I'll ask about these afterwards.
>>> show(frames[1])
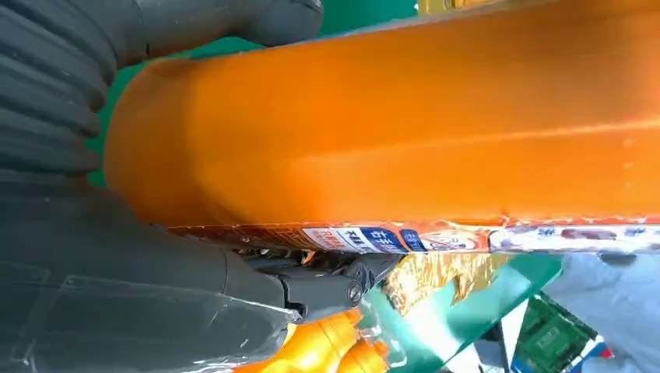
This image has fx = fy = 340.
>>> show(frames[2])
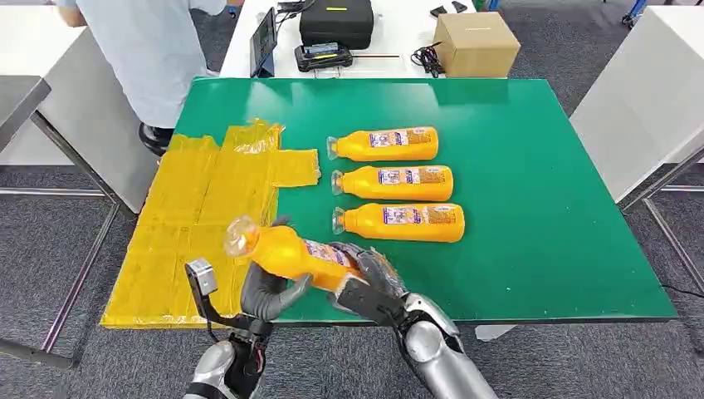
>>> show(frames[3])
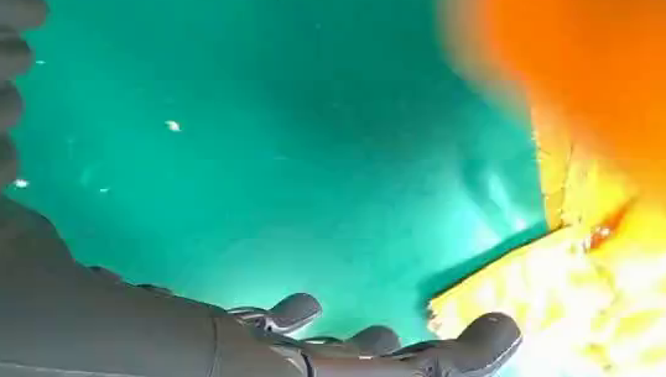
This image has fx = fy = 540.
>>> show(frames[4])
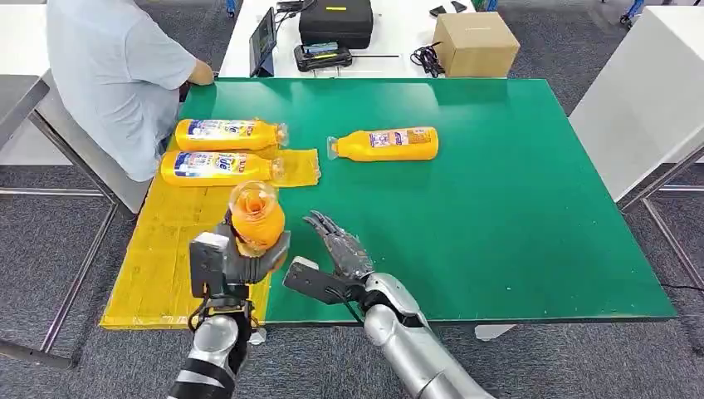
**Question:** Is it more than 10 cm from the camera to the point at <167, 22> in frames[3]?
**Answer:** Yes.

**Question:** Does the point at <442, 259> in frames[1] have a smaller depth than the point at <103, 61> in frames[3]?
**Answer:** No.

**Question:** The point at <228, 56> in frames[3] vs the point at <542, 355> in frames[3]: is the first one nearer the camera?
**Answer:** Yes.

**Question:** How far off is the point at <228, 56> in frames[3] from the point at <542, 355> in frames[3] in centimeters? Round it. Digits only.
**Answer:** 43

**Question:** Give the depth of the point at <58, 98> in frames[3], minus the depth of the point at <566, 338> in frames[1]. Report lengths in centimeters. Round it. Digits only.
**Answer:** -204

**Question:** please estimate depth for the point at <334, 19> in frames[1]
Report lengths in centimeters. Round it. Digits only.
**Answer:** 22

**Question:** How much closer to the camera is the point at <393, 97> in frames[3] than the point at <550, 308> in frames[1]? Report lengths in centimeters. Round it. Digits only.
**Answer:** 212

